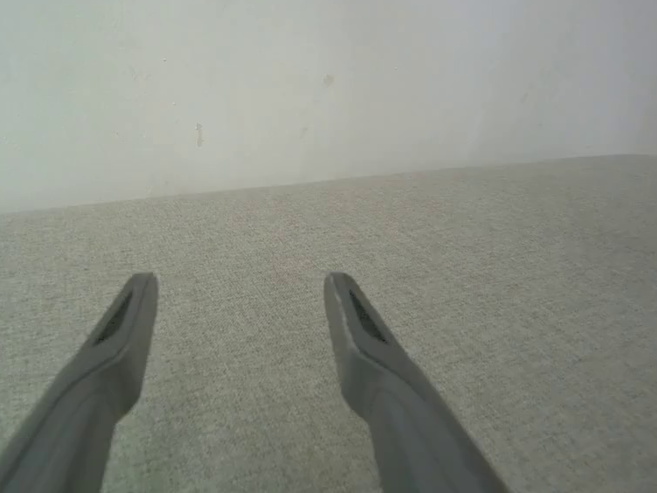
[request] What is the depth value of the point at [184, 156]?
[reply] ~39.3 cm
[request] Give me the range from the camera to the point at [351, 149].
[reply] ~48.3 cm
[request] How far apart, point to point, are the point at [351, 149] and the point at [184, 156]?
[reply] ~18.4 cm
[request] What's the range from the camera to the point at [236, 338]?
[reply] ~15.9 cm
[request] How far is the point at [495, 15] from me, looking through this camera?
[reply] ~47.0 cm
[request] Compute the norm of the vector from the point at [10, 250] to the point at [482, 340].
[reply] ~21.7 cm
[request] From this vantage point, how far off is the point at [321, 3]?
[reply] ~37.3 cm
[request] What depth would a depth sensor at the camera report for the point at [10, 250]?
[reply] ~19.2 cm
